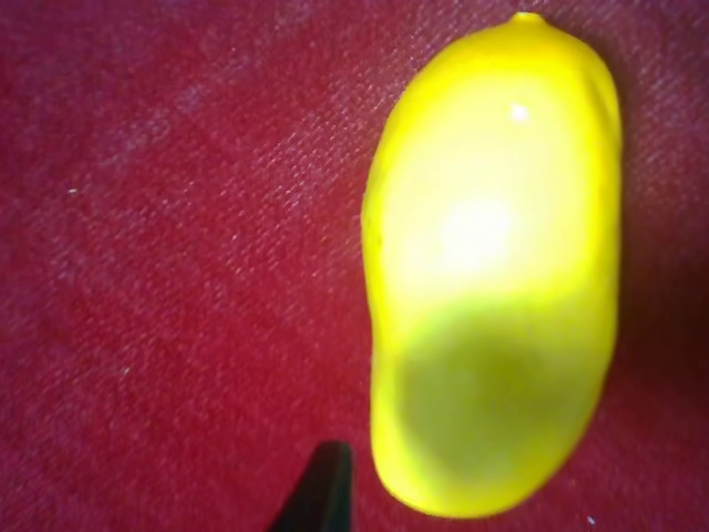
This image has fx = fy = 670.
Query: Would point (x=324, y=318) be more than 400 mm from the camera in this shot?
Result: no
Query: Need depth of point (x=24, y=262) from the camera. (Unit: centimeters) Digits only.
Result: 19.5
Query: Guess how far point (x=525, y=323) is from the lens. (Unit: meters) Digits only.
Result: 0.149
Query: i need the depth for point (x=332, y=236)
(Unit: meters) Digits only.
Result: 0.191
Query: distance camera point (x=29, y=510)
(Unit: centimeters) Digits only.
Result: 20.8
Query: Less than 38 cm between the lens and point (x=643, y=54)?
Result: yes
